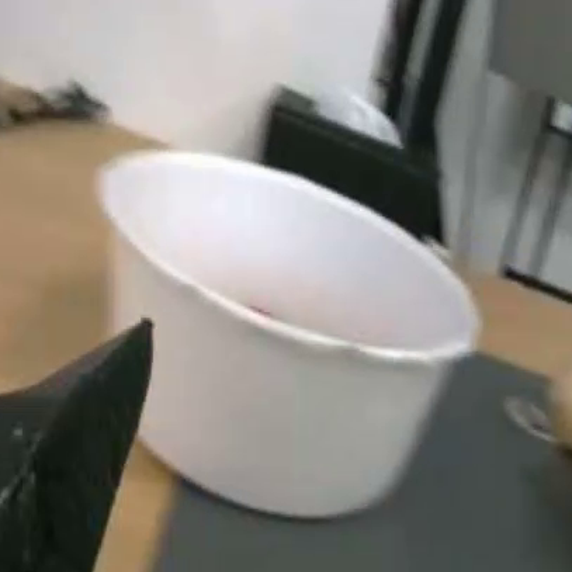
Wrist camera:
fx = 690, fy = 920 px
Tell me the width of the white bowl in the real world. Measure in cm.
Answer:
18.5 cm
